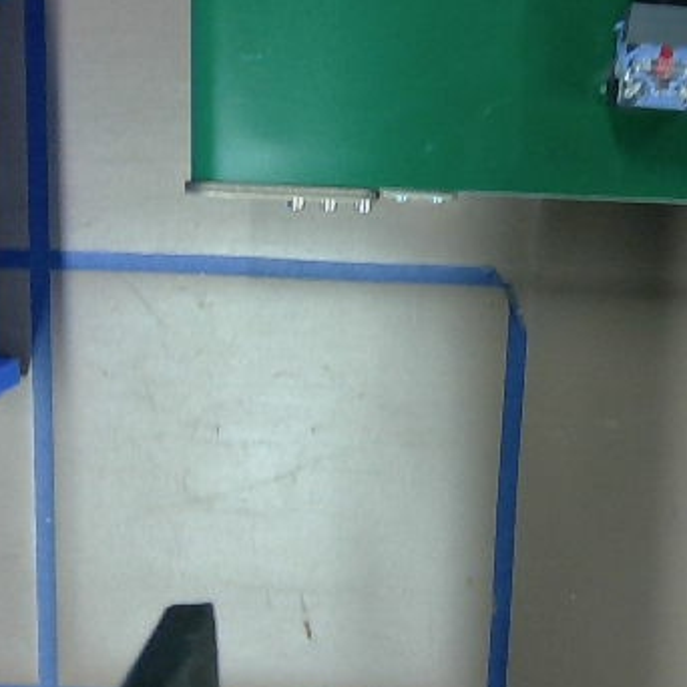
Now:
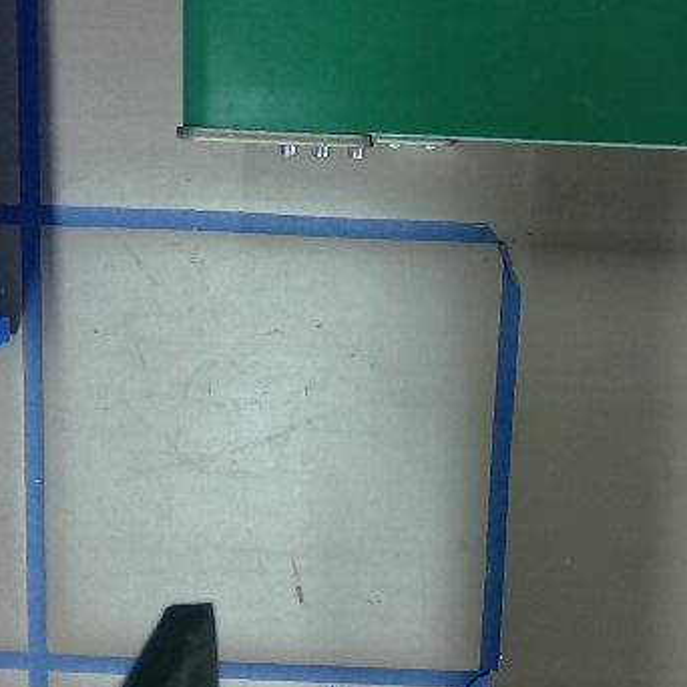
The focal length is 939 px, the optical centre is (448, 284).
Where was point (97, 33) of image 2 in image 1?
[105, 81]
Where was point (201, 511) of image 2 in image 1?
[210, 549]
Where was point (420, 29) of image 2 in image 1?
[426, 85]
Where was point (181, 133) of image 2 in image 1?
[190, 188]
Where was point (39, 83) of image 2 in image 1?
[48, 130]
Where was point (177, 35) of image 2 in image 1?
[185, 83]
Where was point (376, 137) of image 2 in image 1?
[383, 191]
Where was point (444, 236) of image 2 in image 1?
[450, 279]
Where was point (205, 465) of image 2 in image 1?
[214, 504]
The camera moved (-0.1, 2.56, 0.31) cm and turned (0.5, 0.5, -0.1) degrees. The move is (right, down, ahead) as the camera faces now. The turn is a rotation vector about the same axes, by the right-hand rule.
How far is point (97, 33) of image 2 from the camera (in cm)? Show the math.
Same point in image 1: (105, 81)
Lens distortion: small
With the camera's turn undone = (105, 81) rotated by (-0.5, -0.5, 0.1) degrees = (97, 88)
Shift in y = 88 - 33 = 55 px
Pixels from centre = 88 - 284 = -196 px
Depth = (focal length * move down - pixels from centre * move ahead) / shift = (939 * 2.56 - (-196) * 0.31) / 55 = (2403.84 - (-60.76)) / 55 = 2464.6 / 55 = 44.8 cm
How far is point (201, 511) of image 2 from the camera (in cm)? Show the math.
Same point in image 1: (210, 549)
Lens distortion: small
With the camera's turn undone = (210, 549) rotated by (-0.5, -0.5, 0.1) degrees = (200, 558)
Shift in y = 558 - 511 = 47 px
Pixels from centre = 558 - 284 = 274 px
Depth = (focal length * move down - pixels from centre * move ahead) / shift = (939 * 2.56 - 274 * 0.31) / 47 = (2403.84 - 84.94) / 47 = 2318.9 / 47 = 49.3 cm
